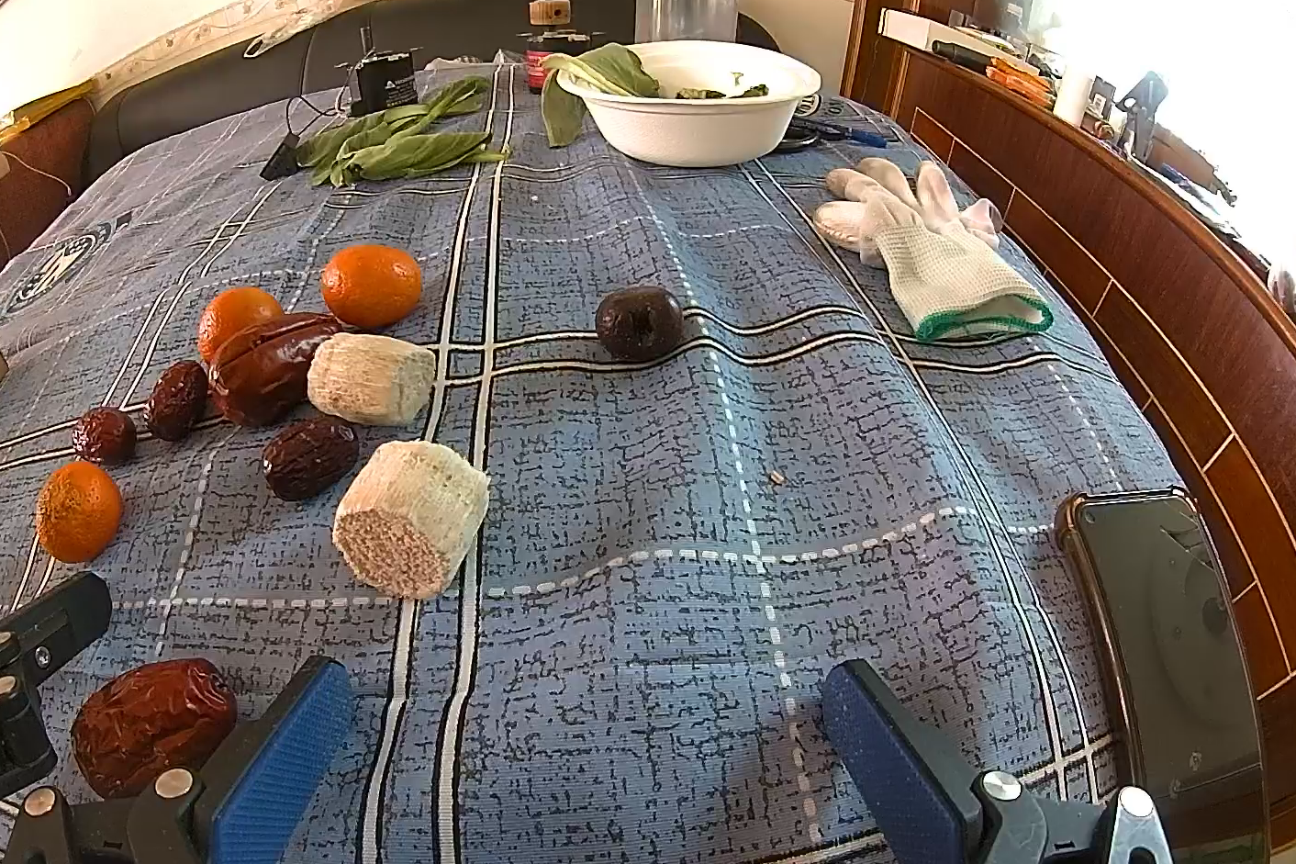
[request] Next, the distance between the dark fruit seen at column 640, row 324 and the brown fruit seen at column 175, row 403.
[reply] Approximately 6.1 inches.
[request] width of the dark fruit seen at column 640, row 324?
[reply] Approximately 1.0 inches.
